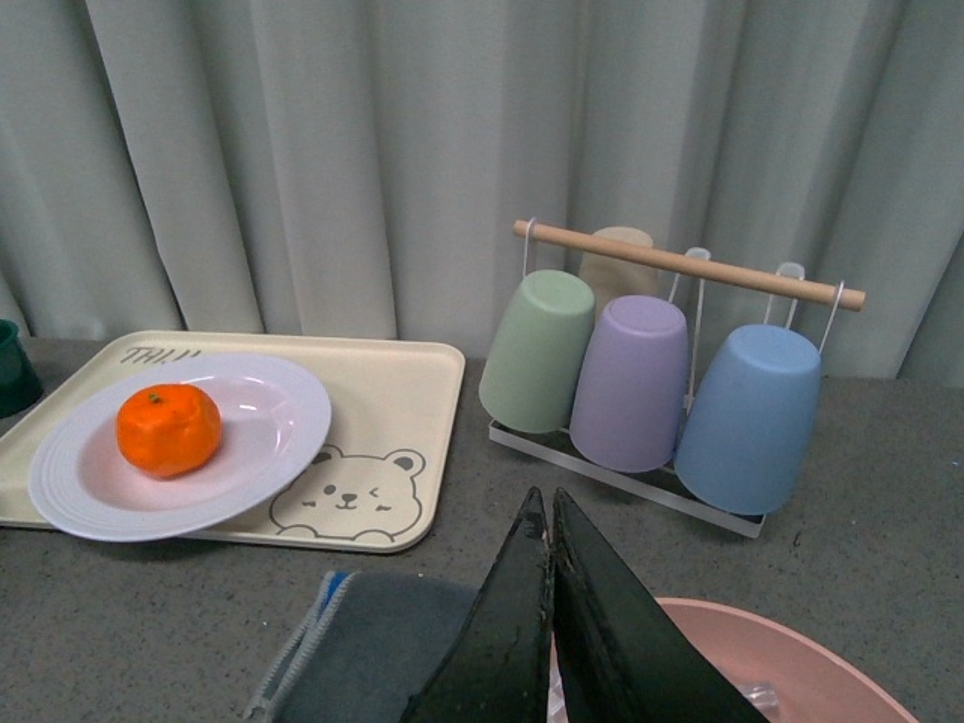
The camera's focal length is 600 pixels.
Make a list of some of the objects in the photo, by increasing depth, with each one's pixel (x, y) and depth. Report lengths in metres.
1. pink plate: [811, 684], 0.260 m
2. dark gray cloth: [368, 642], 0.348 m
3. blue cup: [743, 446], 0.360 m
4. purple cup: [628, 404], 0.391 m
5. green cup: [529, 380], 0.430 m
6. orange fruit: [161, 430], 0.452 m
7. cup drying rack: [661, 485], 0.457 m
8. cream bear tray: [374, 484], 0.480 m
9. white plate: [276, 413], 0.541 m
10. green cup: [20, 387], 0.566 m

